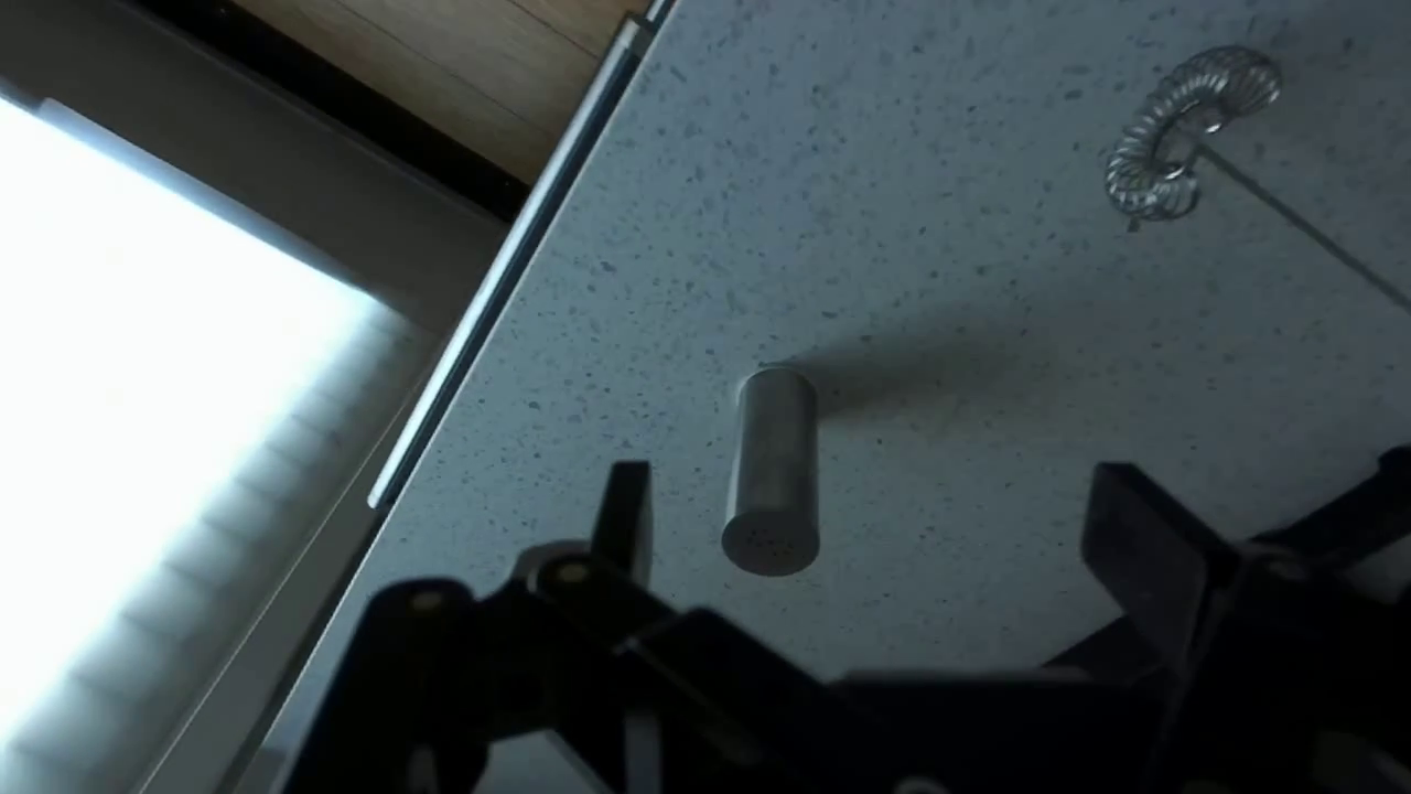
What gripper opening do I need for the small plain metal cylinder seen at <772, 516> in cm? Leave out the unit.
2.8
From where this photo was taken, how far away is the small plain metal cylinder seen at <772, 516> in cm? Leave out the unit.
25.6
